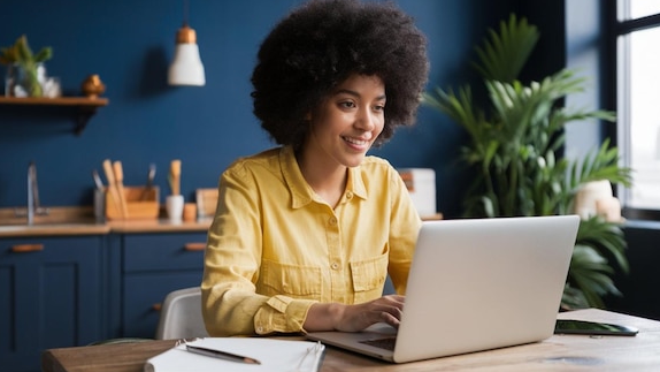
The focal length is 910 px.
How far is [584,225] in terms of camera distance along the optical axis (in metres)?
4.27

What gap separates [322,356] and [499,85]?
3173 mm

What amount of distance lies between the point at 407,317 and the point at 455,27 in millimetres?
4043

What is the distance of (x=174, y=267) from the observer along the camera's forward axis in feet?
13.6

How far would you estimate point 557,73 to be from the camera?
4.94 metres

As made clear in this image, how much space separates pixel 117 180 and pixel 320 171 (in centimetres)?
251

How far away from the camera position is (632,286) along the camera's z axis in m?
4.44

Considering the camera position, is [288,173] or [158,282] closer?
[288,173]

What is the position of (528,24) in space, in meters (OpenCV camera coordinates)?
(1.14, -0.92, 5.21)

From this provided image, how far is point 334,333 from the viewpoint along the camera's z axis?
166 cm

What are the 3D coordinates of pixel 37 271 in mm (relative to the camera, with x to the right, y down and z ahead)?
(-1260, 366, 3938)

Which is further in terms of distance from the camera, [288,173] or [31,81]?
[31,81]

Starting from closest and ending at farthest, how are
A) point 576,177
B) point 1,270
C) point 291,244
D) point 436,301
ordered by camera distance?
point 436,301 → point 291,244 → point 1,270 → point 576,177

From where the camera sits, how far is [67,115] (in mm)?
4545

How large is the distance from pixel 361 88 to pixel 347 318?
605mm

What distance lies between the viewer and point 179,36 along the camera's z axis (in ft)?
14.9

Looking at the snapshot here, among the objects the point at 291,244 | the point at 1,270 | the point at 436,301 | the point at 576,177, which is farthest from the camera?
the point at 576,177

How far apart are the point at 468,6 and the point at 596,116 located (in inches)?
48.5

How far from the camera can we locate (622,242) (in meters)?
4.35

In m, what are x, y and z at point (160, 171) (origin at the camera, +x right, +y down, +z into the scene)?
(-0.87, -0.08, 4.70)

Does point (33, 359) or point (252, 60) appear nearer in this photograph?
point (33, 359)

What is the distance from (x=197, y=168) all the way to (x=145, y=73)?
1.82 feet

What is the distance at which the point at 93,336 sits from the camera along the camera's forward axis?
159 inches
